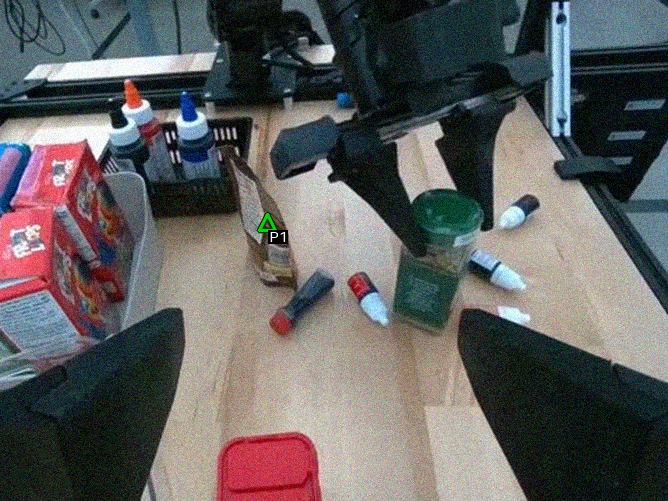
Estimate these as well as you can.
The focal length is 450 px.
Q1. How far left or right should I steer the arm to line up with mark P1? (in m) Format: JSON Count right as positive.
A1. {"right_m": -0.024}

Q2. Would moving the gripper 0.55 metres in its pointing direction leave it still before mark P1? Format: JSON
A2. {"answer": false}

